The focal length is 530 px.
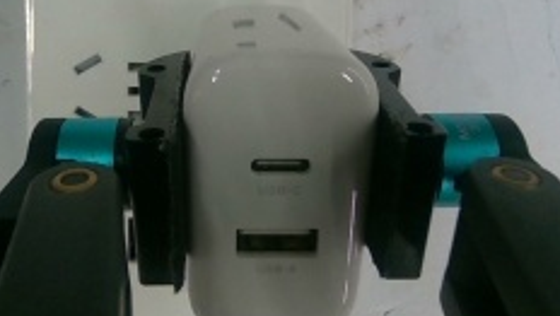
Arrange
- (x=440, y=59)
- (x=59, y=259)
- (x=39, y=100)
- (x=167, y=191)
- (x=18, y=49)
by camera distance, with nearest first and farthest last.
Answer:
(x=59, y=259) < (x=167, y=191) < (x=39, y=100) < (x=18, y=49) < (x=440, y=59)

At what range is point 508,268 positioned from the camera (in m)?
0.065

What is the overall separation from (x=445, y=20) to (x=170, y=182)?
12.7 centimetres

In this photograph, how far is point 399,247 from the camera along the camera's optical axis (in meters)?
0.092

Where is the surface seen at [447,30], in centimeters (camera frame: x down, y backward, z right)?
(-4.2, -17.6, 5.4)

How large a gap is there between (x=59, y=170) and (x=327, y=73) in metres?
0.045

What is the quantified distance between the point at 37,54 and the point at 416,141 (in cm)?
9.8

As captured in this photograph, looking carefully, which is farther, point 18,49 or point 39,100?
point 18,49

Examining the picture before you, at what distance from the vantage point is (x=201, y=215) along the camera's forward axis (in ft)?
0.311

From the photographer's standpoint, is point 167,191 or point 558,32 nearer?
point 167,191

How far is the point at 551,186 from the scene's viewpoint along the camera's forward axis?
0.252ft

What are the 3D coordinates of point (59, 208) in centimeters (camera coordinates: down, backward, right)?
(0.7, -6.7, -2.9)

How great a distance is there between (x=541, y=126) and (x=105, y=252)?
0.552ft

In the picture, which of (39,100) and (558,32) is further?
(558,32)

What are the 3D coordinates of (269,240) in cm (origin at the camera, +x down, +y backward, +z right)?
(1.5, -9.7, -0.2)

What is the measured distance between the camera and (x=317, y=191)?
0.310ft

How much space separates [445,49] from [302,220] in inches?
4.18

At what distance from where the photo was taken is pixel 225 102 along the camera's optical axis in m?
0.087

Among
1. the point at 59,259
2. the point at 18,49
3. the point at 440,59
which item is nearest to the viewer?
the point at 59,259

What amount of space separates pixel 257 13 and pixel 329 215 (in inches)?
2.07

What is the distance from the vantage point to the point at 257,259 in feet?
0.322

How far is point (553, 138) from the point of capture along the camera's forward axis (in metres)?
0.189

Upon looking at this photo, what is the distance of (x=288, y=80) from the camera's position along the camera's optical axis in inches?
3.43
